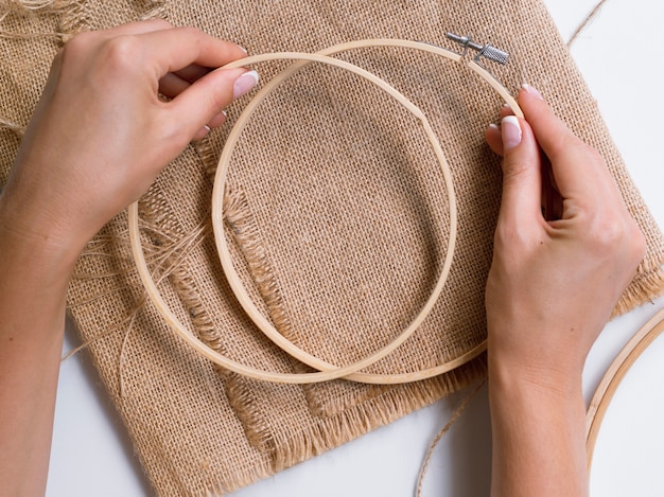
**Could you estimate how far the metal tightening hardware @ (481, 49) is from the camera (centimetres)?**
56.1 cm

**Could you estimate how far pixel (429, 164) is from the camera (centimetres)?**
58.8 cm

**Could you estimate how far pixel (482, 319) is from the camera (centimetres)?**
58.9 cm

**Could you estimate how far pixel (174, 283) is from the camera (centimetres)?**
59.0 cm

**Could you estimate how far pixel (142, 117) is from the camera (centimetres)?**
51.2 cm

